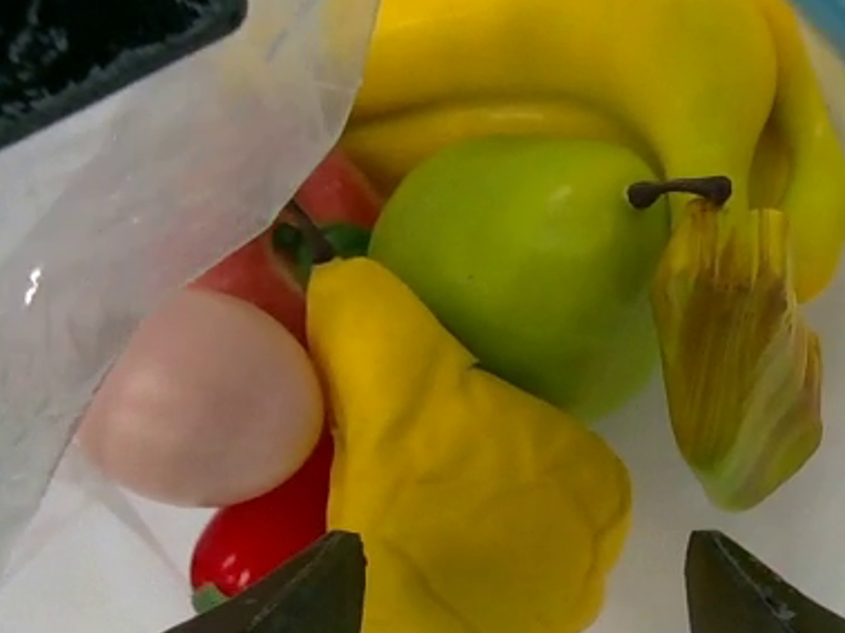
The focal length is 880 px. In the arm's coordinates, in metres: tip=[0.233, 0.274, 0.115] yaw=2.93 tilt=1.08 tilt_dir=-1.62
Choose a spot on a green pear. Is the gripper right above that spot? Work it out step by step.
Green pear: pixel (522, 259)
Where the gripper would land: (570, 559)
Offset right in the picture ≈ -0.006 m
Offset up in the picture ≈ 0.059 m
Picture right, in the arm's axes = (cos(yaw), sin(yaw)) = (cos(2.93), sin(2.93)) = (-0.978, 0.210)
Picture up, in the arm's axes = (-sin(yaw), cos(yaw)) = (-0.210, -0.978)
Move = offset right · picture right + offset up · picture up = -0.006 · (-0.978, 0.210) + 0.059 · (-0.210, -0.978) = (-0.007, -0.059) m
Goal = tip + move = (0.233, 0.274) + (-0.007, -0.059) = (0.226, 0.215) m
Length of the move = √((-0.007)² + (-0.059)²) = 0.059 m
Lined up (within 0.02 m)? 0.059 ≥ 0.02, so no
